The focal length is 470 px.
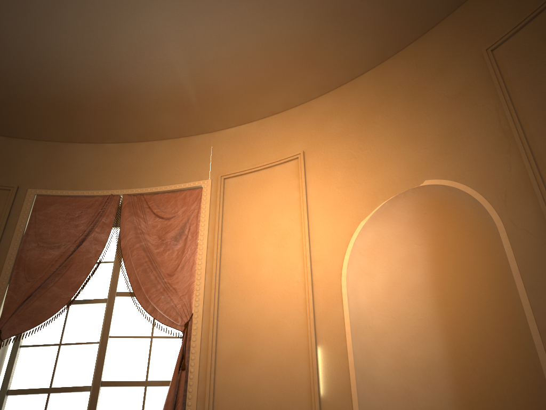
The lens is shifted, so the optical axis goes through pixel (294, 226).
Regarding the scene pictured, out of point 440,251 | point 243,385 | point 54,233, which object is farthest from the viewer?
point 54,233

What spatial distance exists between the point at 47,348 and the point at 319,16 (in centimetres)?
290

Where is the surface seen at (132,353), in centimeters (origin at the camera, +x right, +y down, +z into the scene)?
(-109, 85, 316)

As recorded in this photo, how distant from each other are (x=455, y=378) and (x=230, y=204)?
74.8 inches

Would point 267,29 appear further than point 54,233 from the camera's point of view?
No

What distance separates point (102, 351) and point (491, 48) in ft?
10.0

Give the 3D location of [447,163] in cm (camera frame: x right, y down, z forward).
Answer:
(87, -36, 268)

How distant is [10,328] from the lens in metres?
3.10

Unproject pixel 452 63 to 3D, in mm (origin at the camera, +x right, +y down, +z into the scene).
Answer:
(973, -1005, 2918)

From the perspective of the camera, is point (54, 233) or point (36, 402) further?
point (54, 233)

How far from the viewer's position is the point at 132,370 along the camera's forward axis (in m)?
3.11

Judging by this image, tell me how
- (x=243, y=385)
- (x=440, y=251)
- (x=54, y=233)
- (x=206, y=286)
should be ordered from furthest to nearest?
1. (x=54, y=233)
2. (x=206, y=286)
3. (x=440, y=251)
4. (x=243, y=385)

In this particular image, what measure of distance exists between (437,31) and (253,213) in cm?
173

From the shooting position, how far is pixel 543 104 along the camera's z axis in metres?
2.34

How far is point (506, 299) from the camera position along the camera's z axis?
2.51 m

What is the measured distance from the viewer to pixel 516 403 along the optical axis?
7.74 ft

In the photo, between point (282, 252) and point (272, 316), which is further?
point (282, 252)

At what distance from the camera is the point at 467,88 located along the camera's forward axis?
2761 mm

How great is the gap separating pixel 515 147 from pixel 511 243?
20.0 inches

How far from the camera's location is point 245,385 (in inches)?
108

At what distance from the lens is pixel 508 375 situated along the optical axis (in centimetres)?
243

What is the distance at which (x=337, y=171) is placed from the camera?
320 cm

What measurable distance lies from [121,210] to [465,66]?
8.63 feet
